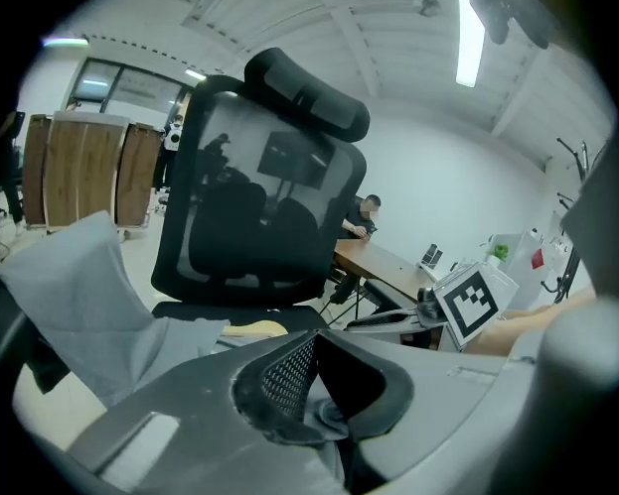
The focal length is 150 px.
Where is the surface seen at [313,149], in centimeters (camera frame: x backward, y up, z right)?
(-34.5, 25.3, 1.0)

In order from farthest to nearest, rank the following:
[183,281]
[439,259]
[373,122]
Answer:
1. [373,122]
2. [439,259]
3. [183,281]

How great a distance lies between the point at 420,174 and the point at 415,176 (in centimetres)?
6.4

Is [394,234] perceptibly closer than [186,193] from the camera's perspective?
No

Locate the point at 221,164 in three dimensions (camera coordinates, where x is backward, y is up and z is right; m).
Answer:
(-0.258, 0.171, -0.180)

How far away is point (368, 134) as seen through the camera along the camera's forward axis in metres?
1.641

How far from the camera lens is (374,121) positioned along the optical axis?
5.174ft

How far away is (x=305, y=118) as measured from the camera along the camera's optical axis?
1.035ft

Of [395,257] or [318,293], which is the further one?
[395,257]

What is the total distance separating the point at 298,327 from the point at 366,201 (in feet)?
4.685

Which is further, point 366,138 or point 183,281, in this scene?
point 366,138

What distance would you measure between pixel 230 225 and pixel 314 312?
0.364 metres

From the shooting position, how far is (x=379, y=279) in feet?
1.332

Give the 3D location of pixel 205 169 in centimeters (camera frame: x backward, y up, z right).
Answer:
(-24.5, 15.8, -20.8)

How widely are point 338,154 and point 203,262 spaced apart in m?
0.441

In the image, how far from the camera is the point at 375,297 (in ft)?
1.098

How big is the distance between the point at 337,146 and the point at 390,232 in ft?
4.952

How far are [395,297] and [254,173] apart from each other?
427mm

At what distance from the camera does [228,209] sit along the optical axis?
28.8 cm

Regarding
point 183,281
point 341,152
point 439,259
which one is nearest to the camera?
point 183,281

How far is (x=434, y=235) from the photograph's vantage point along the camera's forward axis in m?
1.352

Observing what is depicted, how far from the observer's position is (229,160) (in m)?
0.264

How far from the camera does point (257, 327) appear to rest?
33.6cm
